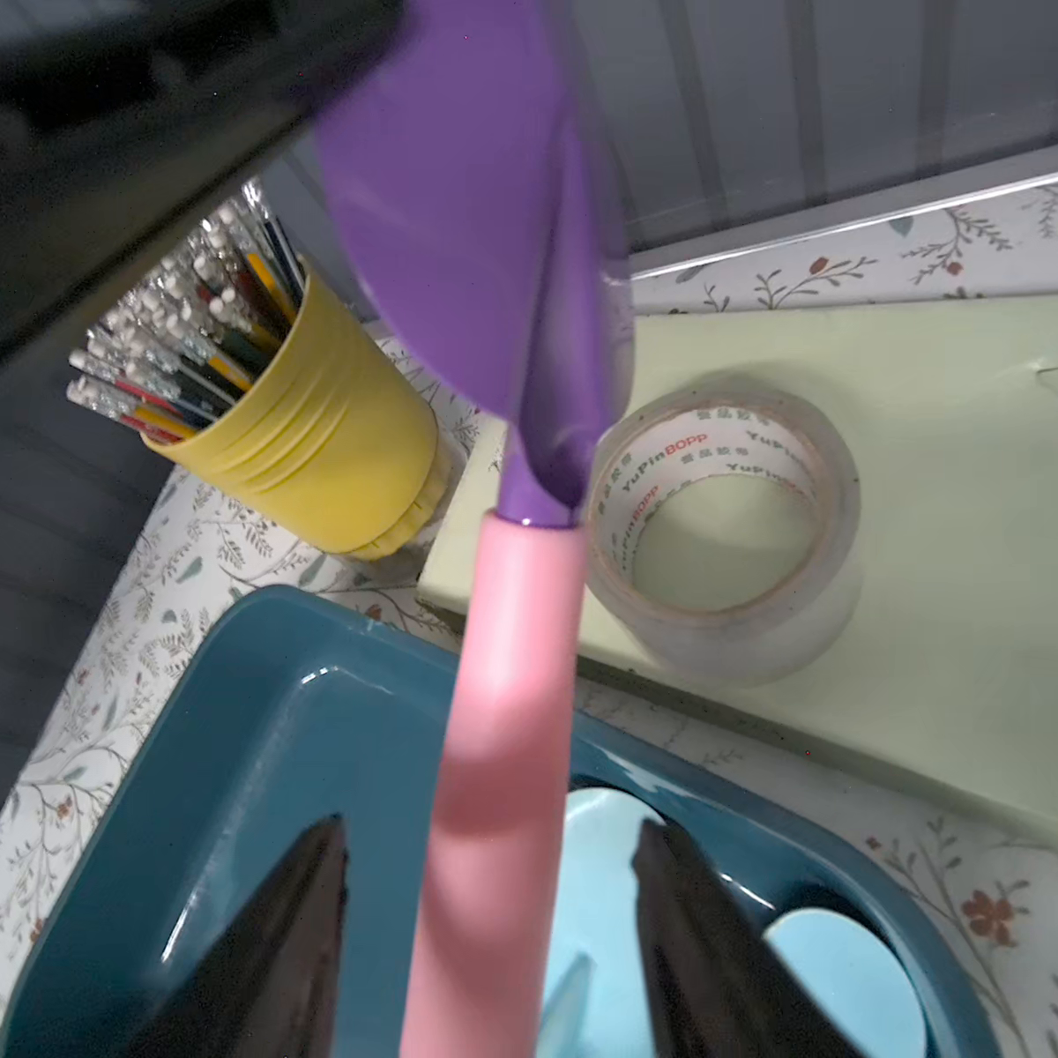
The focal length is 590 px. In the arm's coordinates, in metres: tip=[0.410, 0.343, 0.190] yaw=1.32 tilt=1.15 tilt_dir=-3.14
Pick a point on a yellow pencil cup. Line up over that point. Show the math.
Yellow pencil cup: at (324, 450)
Spot straight below the gripper: (499, 857)
Offset right in the picture: about -0.126 m
Offset up in the picture: about 0.176 m
Picture right, in the arm's axes = (cos(yaw), sin(yaw)) = (cos(1.32), sin(1.32)) = (0.248, 0.969)
Picture up, in the arm's axes = (-sin(yaw), cos(yaw)) = (-0.969, 0.248)
Move = offset right * picture right + offset up * picture up = -0.126 * (0.248, 0.969) + 0.176 * (-0.969, 0.248) = (-0.202, -0.078) m
New position = tip + move = (0.410, 0.343) + (-0.202, -0.078) = (0.208, 0.265) m
Length of the move = sqrt((-0.202)^2 + (-0.078)^2) = 0.217 m
Already lined up (within 0.02 m)? 0.217 >= 0.02, so no
